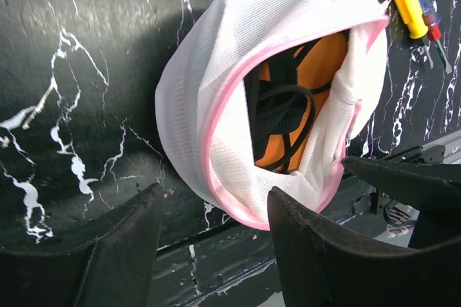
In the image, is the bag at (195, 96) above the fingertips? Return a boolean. True.
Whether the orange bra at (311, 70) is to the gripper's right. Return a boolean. True
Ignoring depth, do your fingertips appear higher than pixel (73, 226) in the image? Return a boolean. True.
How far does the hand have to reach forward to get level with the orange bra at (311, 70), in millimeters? Roughly 91 mm ahead of the tips.
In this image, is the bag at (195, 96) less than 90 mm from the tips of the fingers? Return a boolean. True
